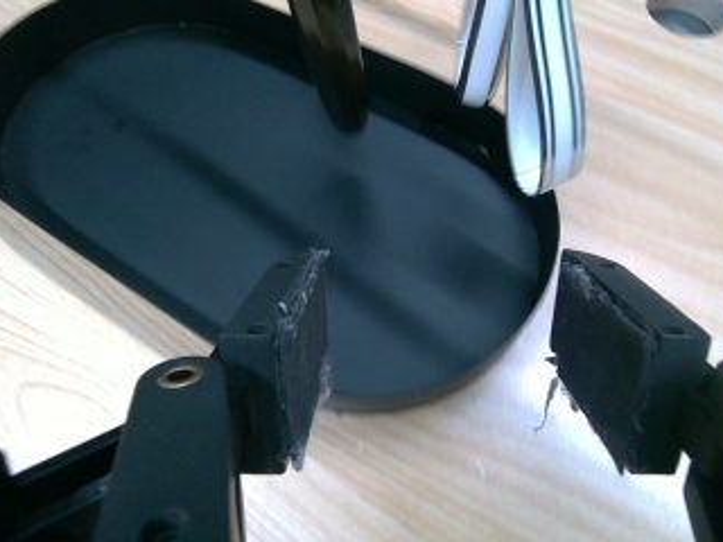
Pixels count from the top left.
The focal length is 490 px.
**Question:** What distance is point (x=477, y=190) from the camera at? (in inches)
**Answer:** 9.2 in

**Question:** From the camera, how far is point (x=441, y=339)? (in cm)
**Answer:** 20.1 cm

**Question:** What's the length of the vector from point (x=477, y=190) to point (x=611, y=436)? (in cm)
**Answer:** 16.7 cm

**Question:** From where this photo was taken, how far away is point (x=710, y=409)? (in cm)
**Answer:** 6.4 cm

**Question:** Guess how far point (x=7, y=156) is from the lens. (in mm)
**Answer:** 265 mm

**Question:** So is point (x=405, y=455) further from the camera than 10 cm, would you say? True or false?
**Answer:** true

